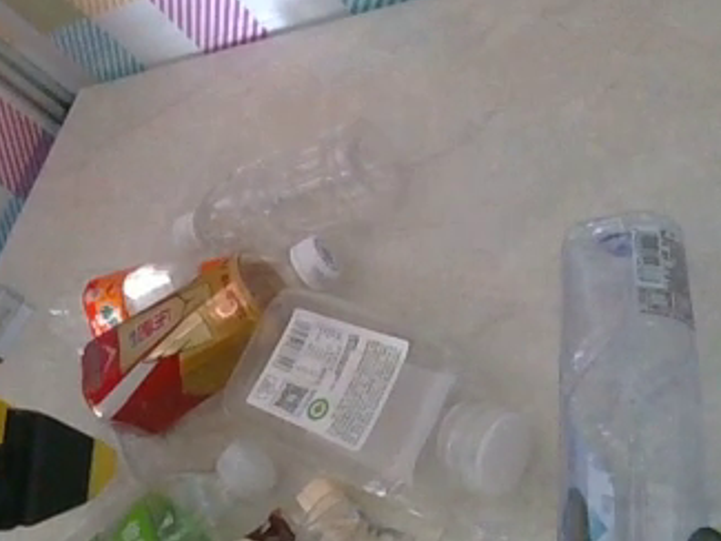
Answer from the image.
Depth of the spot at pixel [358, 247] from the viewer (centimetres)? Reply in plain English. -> The distance between the lens and the spot at pixel [358, 247] is 56.0 centimetres.
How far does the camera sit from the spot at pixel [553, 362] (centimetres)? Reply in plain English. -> The range from the camera to the spot at pixel [553, 362] is 44.6 centimetres.
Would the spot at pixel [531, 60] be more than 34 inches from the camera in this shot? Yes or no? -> no
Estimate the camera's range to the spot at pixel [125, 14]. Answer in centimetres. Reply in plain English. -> The z-distance from the camera to the spot at pixel [125, 14] is 78.3 centimetres.
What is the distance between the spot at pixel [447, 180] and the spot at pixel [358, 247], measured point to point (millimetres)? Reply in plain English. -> The vector from the spot at pixel [447, 180] to the spot at pixel [358, 247] has a length of 69 millimetres.
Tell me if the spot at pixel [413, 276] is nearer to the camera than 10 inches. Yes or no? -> no
